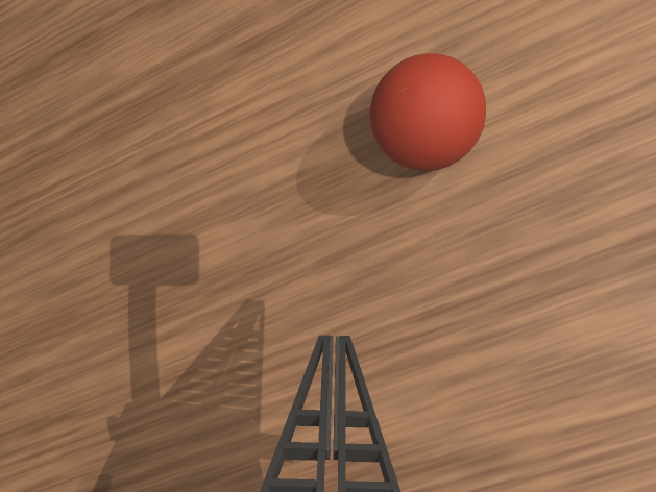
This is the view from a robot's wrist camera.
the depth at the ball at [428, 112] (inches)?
9.1 inches

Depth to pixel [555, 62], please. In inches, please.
10.7 inches

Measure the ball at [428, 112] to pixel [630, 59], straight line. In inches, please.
4.6 inches

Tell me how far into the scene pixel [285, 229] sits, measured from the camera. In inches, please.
11.9 inches

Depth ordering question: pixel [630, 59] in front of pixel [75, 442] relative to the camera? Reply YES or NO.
YES

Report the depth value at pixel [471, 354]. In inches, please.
10.4 inches

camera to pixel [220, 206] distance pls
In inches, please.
12.5 inches

